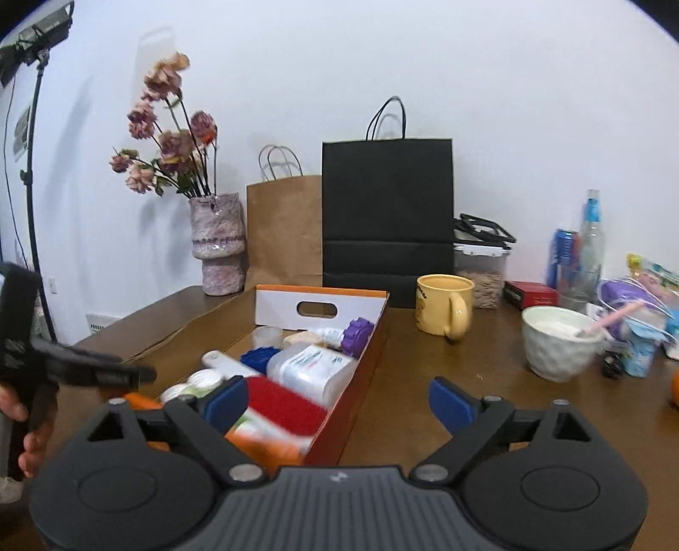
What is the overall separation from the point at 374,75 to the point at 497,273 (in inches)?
20.20

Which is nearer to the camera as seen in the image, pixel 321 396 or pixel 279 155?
pixel 321 396

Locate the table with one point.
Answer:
(424, 382)

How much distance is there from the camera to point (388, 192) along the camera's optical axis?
21.84 inches

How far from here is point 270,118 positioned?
2.169ft

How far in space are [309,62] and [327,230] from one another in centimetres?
44.0

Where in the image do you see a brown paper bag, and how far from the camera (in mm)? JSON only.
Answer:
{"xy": [284, 229], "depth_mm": 675}

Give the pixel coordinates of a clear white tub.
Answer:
[314, 369]

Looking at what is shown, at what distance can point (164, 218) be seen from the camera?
0.836 meters

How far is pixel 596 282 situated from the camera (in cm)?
47.7

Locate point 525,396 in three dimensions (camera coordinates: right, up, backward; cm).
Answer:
(21.0, -10.2, -30.8)

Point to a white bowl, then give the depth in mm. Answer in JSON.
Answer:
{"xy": [559, 343], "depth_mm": 293}

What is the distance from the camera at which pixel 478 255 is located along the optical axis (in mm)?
549

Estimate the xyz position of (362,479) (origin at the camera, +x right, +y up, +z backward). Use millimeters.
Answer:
(4, -33, -55)

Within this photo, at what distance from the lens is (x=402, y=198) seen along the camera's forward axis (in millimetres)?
552

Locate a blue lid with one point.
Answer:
(259, 358)

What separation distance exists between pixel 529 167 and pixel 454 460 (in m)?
0.718

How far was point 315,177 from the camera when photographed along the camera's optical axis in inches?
24.86

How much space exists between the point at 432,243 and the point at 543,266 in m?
0.306

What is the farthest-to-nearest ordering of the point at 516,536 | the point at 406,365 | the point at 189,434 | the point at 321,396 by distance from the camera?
the point at 406,365 > the point at 321,396 > the point at 189,434 > the point at 516,536

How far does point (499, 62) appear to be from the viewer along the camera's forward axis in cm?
48.6

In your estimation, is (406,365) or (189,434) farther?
(406,365)

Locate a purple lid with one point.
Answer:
(358,337)
